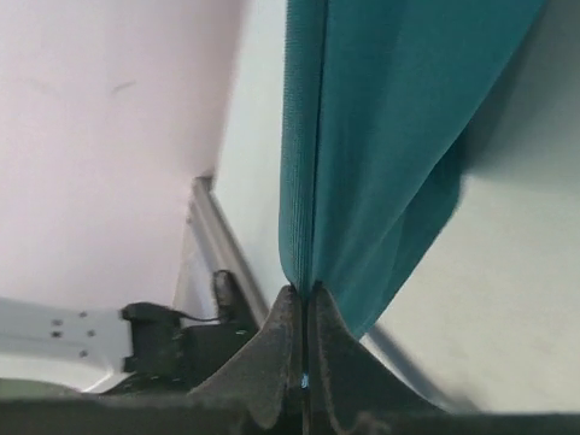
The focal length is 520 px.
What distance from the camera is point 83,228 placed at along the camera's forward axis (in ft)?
2.494

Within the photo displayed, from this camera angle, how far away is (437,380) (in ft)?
0.950

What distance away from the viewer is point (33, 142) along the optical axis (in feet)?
2.204

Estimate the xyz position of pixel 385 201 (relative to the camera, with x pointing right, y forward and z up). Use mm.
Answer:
(29, 156, 5)

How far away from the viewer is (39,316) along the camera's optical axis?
409 mm

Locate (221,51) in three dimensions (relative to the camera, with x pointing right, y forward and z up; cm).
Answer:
(-8.9, 69.1, 21.7)

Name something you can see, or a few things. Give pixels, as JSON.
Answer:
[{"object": "fabric", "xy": [400, 92]}]

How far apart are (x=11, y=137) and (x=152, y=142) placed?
17.1 centimetres

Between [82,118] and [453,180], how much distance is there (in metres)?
0.543

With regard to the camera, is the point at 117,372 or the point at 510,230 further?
the point at 117,372

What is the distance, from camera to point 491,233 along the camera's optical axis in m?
0.257

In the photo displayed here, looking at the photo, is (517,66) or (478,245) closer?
(517,66)

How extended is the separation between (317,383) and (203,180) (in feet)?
2.314

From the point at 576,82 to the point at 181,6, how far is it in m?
0.537

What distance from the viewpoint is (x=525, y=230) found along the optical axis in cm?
23.7

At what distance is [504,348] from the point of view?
24.7 cm

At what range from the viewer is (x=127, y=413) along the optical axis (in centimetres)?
3.3

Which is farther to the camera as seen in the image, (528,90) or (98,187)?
(98,187)
